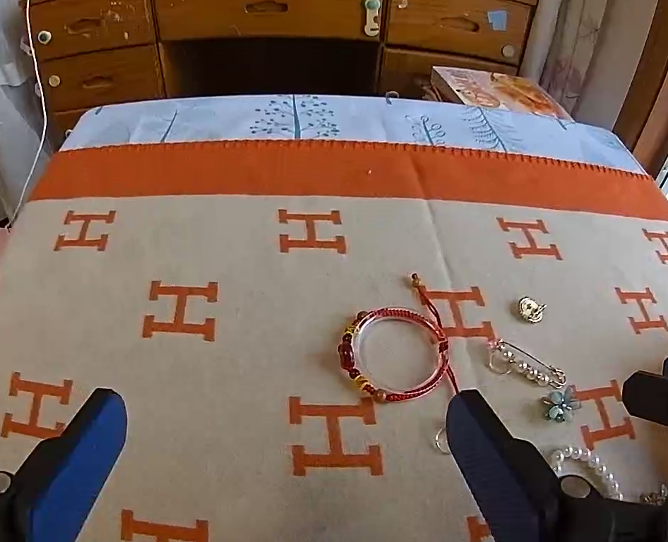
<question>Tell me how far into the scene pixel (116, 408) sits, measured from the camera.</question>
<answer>Approx. 0.102 metres</answer>
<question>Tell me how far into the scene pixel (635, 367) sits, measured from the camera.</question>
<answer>Approx. 0.253 metres</answer>
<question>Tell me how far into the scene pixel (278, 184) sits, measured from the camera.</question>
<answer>Approx. 0.341 metres</answer>
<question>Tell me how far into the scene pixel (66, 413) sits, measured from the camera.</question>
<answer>Approx. 0.203 metres</answer>
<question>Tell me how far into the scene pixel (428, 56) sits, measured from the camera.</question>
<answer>Approx. 0.876 metres</answer>
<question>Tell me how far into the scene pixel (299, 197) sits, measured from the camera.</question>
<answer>Approx. 0.331 metres</answer>
